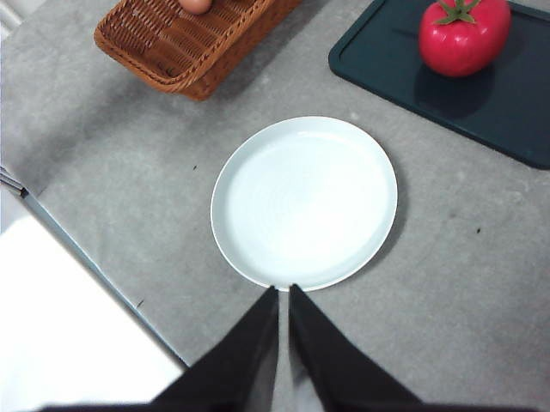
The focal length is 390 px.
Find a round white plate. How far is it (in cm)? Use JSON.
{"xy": [304, 205], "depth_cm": 38.9}
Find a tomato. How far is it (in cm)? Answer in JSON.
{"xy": [462, 34], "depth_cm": 34.8}
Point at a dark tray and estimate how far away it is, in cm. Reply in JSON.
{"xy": [497, 106], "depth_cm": 37.5}
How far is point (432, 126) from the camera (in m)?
0.390
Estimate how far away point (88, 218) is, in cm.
46.1
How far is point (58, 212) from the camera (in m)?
0.477
